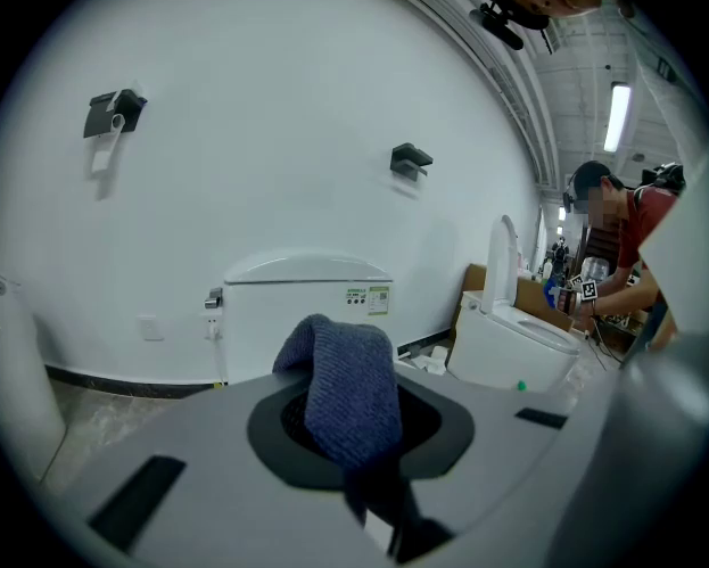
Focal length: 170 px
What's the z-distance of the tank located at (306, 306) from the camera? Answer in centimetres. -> Looks like 31.9 centimetres.
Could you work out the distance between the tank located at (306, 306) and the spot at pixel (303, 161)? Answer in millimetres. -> Roughly 479 millimetres.
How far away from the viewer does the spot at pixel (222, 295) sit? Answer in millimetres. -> 245 millimetres.
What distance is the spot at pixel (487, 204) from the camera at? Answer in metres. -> 1.152 metres from the camera.
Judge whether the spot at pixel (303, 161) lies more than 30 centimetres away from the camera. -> yes
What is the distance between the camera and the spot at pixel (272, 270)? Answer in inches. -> Estimated at 11.0 inches.
